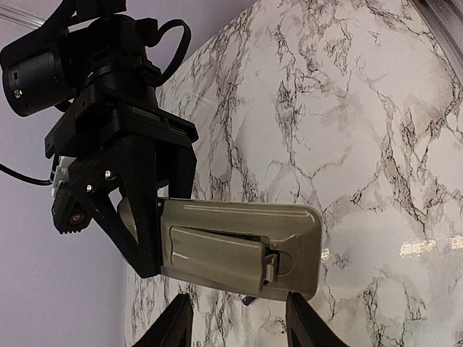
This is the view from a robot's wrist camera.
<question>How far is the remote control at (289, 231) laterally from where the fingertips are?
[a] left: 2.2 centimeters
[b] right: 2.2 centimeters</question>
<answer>[b]</answer>
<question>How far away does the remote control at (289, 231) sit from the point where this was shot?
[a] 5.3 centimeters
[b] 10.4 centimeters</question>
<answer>[b]</answer>
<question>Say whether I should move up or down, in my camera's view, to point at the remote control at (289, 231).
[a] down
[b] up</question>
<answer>[b]</answer>
